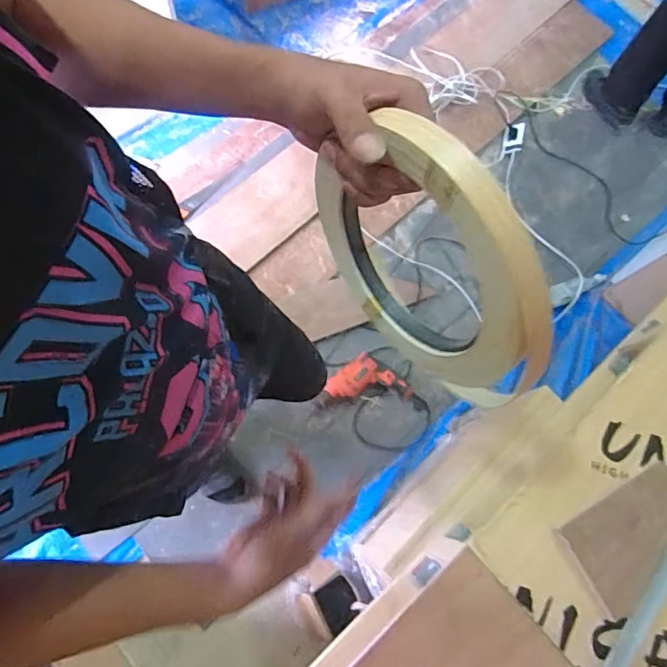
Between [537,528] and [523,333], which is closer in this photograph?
[523,333]

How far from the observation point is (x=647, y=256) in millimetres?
1558

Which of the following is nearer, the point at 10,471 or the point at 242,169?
the point at 10,471

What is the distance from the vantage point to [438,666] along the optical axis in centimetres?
62.8

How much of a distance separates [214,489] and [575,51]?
191.0cm

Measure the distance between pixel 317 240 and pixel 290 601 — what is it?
1.018 m

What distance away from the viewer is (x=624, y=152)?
178.0cm

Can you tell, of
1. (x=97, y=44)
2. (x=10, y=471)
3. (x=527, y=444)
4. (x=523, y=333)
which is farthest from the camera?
(x=527, y=444)

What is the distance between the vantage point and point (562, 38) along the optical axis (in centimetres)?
182.8

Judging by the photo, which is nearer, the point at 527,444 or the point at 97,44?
the point at 97,44

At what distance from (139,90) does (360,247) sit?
0.211 m

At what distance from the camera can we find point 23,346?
0.816 feet

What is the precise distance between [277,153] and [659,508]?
1390mm

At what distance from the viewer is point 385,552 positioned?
3.107 ft

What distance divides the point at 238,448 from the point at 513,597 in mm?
884

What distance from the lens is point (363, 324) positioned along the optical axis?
152.6cm

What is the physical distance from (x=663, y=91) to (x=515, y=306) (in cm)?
199.3

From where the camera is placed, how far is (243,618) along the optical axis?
1340 mm

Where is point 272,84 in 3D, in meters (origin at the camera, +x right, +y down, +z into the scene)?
(-0.042, -0.170, 0.348)

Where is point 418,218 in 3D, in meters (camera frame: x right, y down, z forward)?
(0.271, -0.367, 1.631)

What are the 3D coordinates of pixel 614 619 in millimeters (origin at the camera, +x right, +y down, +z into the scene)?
(352, 358, 638)

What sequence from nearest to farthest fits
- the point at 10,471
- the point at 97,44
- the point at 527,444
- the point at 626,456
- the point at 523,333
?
1. the point at 10,471
2. the point at 523,333
3. the point at 97,44
4. the point at 626,456
5. the point at 527,444

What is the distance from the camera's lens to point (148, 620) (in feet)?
1.449
